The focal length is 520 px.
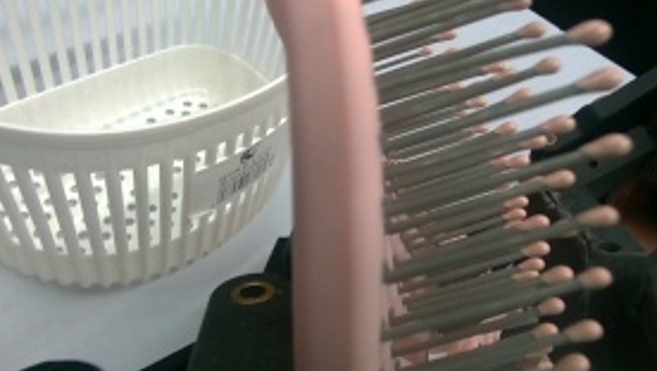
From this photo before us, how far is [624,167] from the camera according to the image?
0.523ft

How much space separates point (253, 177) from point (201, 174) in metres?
0.033

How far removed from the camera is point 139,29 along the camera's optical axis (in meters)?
0.266

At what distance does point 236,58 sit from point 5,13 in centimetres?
10.9

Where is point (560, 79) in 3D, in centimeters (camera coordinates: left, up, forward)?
(-20.5, 9.3, 43.1)

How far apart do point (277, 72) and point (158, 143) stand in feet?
0.410

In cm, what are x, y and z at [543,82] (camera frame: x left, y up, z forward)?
(-18.6, 8.9, 42.4)

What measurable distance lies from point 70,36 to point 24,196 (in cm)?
10.0

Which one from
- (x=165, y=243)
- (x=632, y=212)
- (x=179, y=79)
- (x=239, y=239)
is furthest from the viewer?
(x=179, y=79)

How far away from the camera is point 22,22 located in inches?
8.82

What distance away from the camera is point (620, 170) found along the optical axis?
0.522 feet

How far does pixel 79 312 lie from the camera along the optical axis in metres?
0.227

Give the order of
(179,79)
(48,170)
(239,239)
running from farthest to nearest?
(179,79) > (239,239) > (48,170)

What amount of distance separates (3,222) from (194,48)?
139mm

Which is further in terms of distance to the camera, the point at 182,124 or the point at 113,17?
the point at 113,17

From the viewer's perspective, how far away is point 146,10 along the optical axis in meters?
0.261

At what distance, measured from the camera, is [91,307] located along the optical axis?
0.229 m

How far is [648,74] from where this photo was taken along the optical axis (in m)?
0.160

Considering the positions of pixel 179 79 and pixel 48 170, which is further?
pixel 179 79

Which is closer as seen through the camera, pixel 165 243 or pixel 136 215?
pixel 136 215

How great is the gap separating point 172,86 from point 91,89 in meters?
0.044

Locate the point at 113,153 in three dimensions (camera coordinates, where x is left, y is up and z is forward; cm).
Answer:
(6.3, 1.0, 16.3)

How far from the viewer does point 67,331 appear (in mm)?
221
